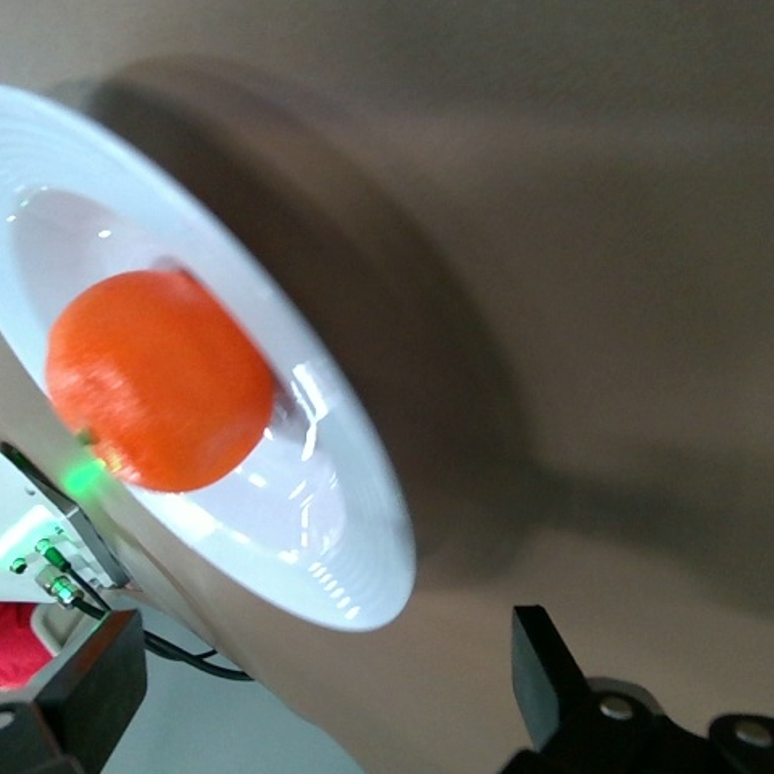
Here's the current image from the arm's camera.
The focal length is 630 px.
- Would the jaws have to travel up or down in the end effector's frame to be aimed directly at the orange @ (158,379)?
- up
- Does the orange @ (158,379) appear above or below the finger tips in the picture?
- above
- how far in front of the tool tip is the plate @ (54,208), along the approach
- 0.05 m
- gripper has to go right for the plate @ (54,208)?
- no
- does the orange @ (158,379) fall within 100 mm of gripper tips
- yes
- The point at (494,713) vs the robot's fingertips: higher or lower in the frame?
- lower
